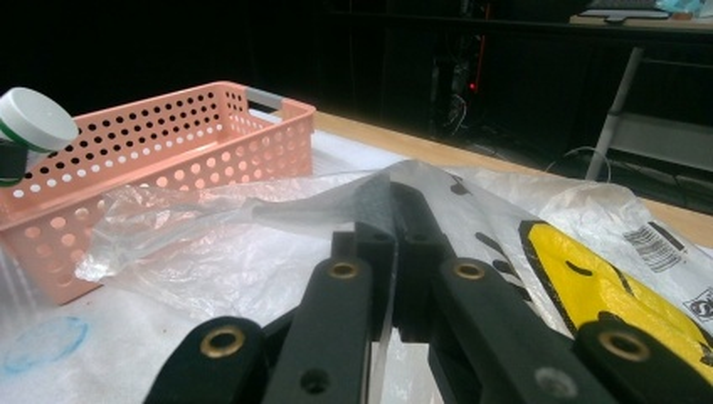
Q: Measure the straight-line distance from the surface at 661,116 to the surface at 616,199. Answer in feet. Roughly is fine.
A: It comes to 4 feet.
Q: depth of the surface at 661,116
Answer in feet. Roughly is fine.
A: It's 4 feet away.
Q: From this vantage point, how far off is the surface at 249,27, in feet? Roughly is fine.
A: About 4 feet.
Q: Give me the range from the camera to the surface at 266,34. Answer in feet. Roughly is fine.
A: Depth: 5 feet.
Q: Compare the surface at 481,46 with the surface at 616,199: which one is closer to the camera?
A: The surface at 616,199, it seems.
